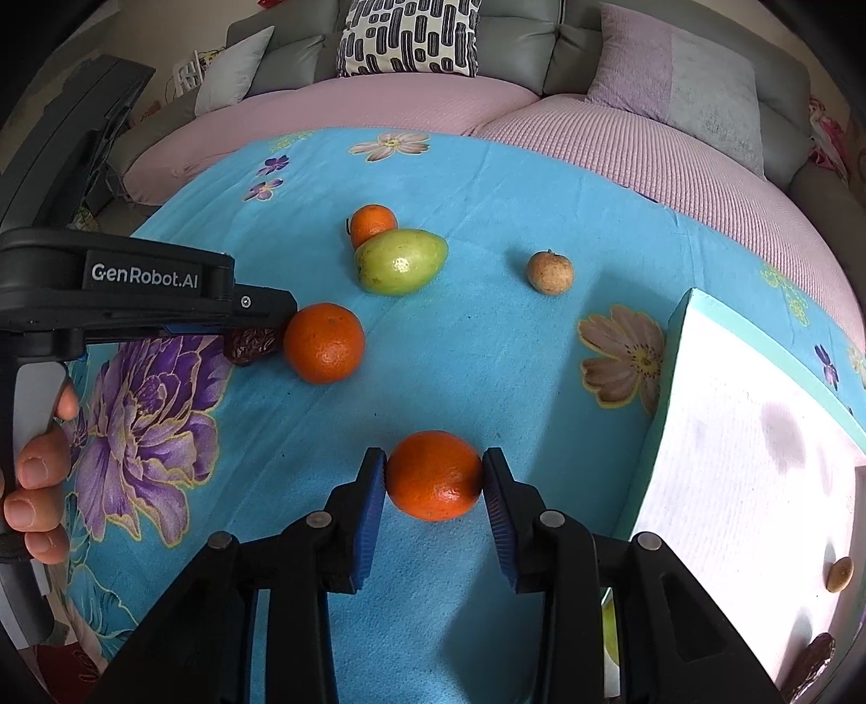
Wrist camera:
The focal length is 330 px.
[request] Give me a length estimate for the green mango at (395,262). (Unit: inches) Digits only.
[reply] 1.9
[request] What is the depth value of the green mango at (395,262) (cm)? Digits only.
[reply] 16.1
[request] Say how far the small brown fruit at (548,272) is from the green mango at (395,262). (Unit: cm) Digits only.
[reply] 8.0
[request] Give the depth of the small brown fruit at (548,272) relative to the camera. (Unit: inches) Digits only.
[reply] 6.3
